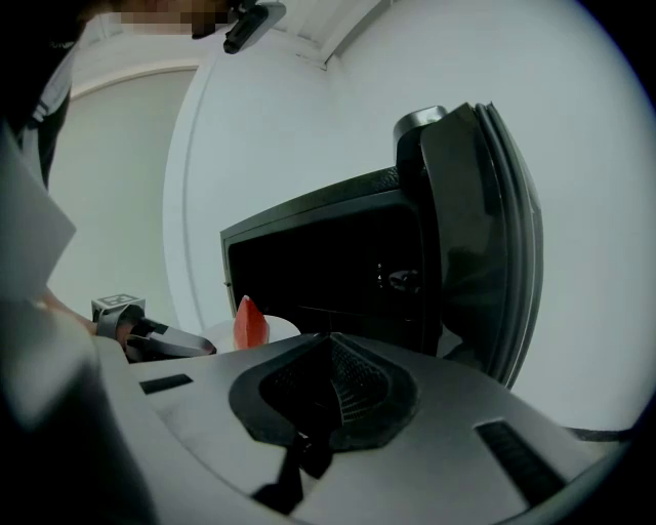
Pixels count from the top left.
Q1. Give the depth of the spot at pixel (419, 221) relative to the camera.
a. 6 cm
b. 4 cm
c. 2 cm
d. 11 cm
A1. d

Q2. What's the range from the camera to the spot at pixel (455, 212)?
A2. 7 cm

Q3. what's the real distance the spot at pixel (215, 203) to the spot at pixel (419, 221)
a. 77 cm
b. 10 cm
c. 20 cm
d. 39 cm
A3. a

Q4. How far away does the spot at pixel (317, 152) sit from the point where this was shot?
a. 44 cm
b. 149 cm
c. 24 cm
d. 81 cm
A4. d

